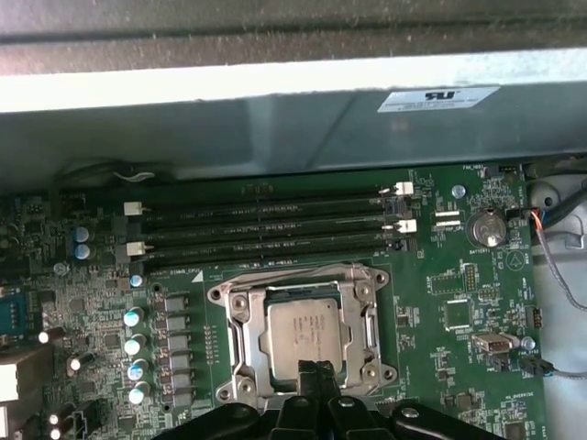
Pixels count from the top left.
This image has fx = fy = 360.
Prompt: how far away is the point at column 342, row 191 from the camera in this shot
A. 20.8 cm
B. 77.8 cm
C. 40.3 cm
Response: A

Prompt: Range to the coin battery near column 483, row 227?
A. 8.4 cm
B. 5.4 cm
C. 21.0 cm
D. 13.3 cm
Response: C

Prompt: Estimate depth: the point at column 110, row 362.
A. 11.2 cm
B. 19.6 cm
Response: B

Prompt: how far away is the cpu cover near column 246, row 341 from the camera in this shot
A. 6.5 cm
B. 11.3 cm
C. 34.1 cm
D. 19.6 cm
Response: D

Prompt: how far past the point at column 385, row 126 is the point at column 533, row 307, depth-wise
A. 2.2 cm
B. 8.5 cm
C. 4.3 cm
D. 1.1 cm
Response: B

Prompt: distance from the point at column 385, row 126 to the cpu cover near column 246, row 341?
A. 13.3 cm
B. 19.1 cm
C. 27.5 cm
Response: A

Prompt: Estimate depth: the point at column 381, row 401.
A. 2.5 cm
B. 10.2 cm
C. 5.0 cm
D. 20.8 cm
Response: D

